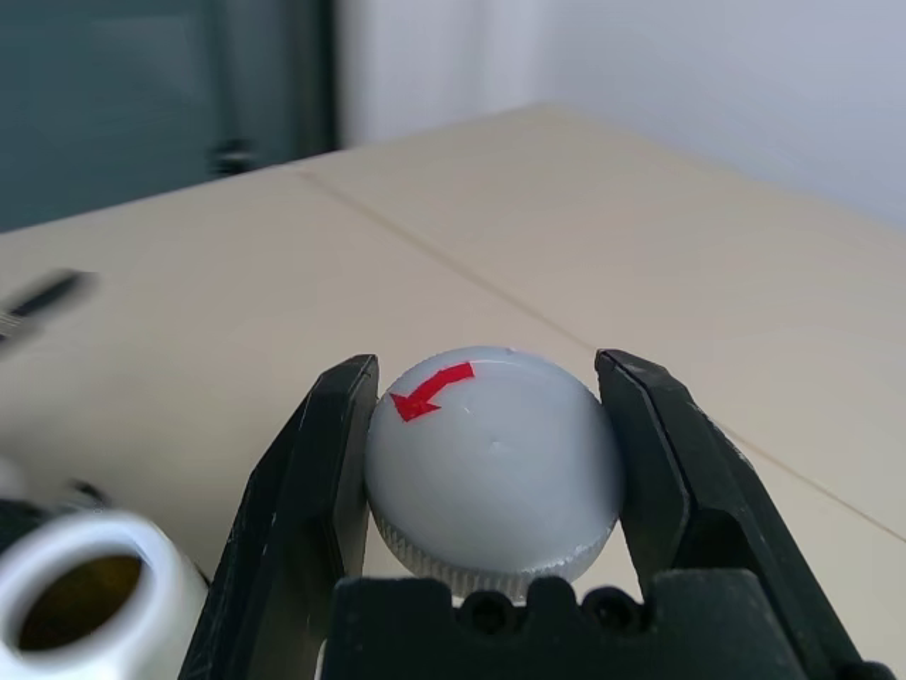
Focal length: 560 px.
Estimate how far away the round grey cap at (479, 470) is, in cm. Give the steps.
Real size ≈ 4.8 cm
Edge pixels: (365, 462), (621, 482)
Size in pixels = √((621 - 365)² + (482 - 462)²) = 257 px
Depth = focal length · real size / size in pixels = 560 · 4.8 / 257 = 10.5 cm
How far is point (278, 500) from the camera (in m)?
0.081
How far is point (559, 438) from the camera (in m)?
0.106
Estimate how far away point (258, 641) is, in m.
0.064
